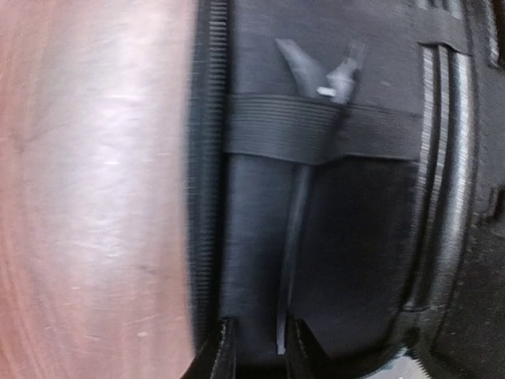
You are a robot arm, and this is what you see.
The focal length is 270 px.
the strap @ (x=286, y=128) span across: 2.1 cm
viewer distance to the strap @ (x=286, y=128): 8.7 cm
